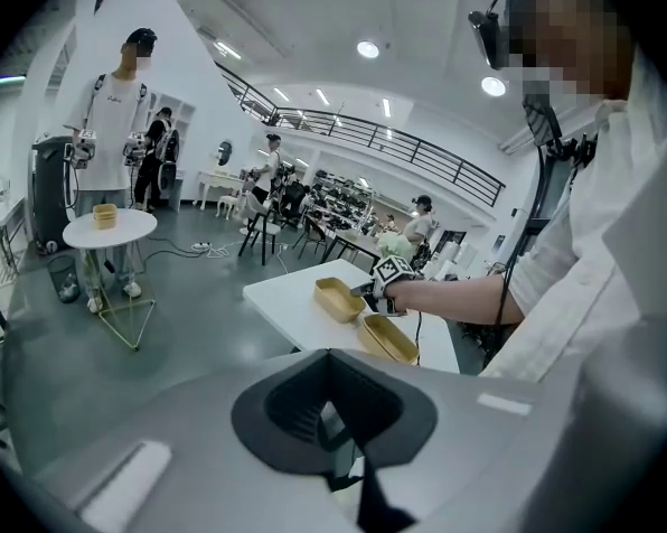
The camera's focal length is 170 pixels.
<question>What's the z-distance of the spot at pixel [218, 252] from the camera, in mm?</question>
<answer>1842 mm</answer>
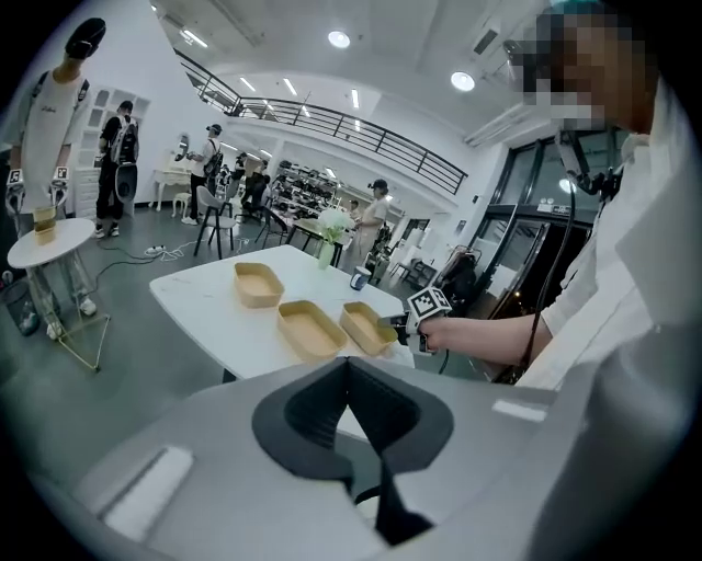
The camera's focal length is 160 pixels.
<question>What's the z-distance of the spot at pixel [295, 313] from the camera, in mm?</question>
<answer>415 mm</answer>
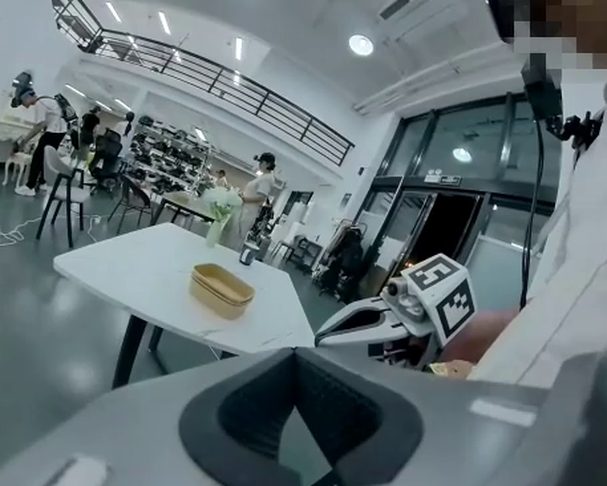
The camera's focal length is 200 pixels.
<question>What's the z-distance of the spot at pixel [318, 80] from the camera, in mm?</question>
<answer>4234 mm</answer>
